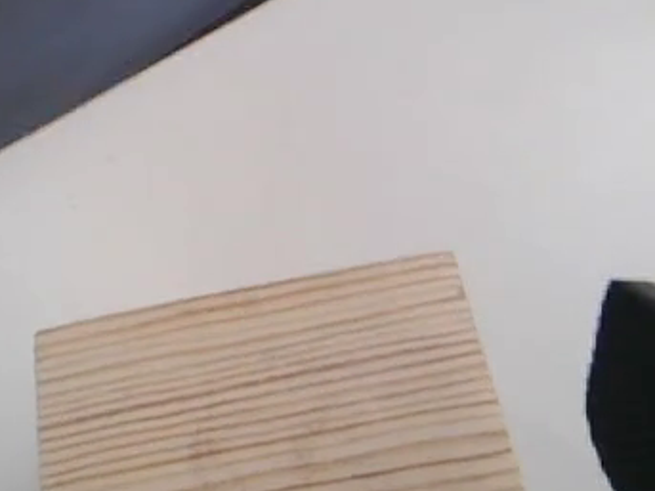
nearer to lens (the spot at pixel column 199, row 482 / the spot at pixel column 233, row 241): the spot at pixel column 199, row 482
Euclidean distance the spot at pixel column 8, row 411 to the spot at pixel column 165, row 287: 5 cm
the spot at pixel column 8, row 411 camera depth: 26 cm
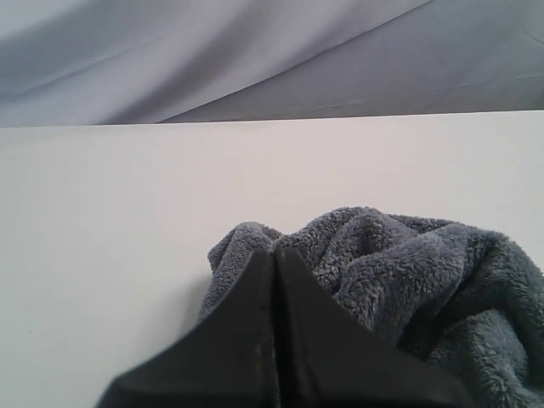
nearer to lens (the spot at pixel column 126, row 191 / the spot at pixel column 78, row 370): the spot at pixel column 78, row 370
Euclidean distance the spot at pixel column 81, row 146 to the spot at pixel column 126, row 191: 17 cm
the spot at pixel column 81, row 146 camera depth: 64 cm
